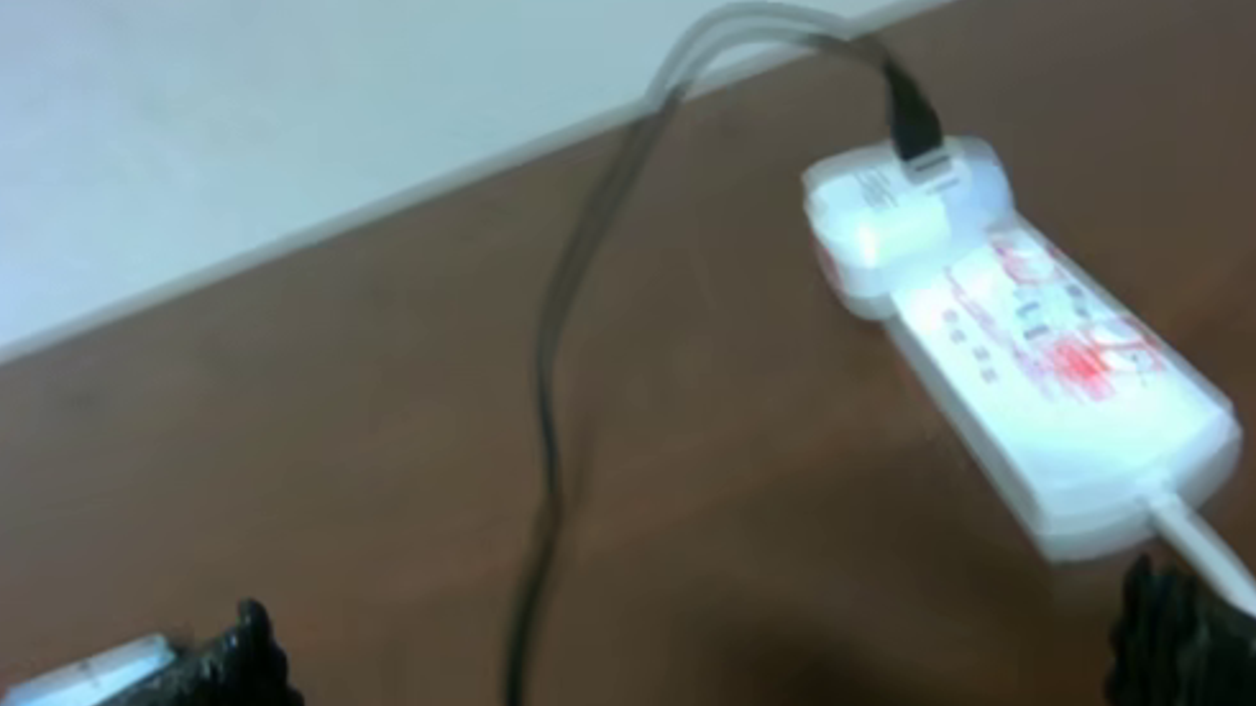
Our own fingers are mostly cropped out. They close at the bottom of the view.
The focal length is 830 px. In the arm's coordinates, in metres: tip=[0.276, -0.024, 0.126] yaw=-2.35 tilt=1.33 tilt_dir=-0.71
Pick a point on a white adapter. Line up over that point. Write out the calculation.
White adapter: pixel (1098, 428)
Going straight down, the gripper lands: below the image
Error right in the image ≈ 0.096 m
Error up in the image ≈ 0.127 m
Image right, in the arm's axes = (cos(yaw), sin(yaw)) = (cos(-2.35), sin(-2.35)) = (-0.703, -0.711)
Image up, in the arm's axes = (-sin(yaw), cos(yaw)) = (0.711, -0.703)
Move = error right × image right + error up × image up = 0.096 × (-0.703, -0.711) + 0.127 × (0.711, -0.703) = (0.023, -0.158) m
Goal = tip + move = (0.276, -0.024) + (0.023, -0.158) = (0.299, -0.182) m
Distance to move = √(0.023² + (-0.158)²) = 0.160 m
Lined up before the move (within 0.02 m)? 0.160 ≥ 0.02, so no
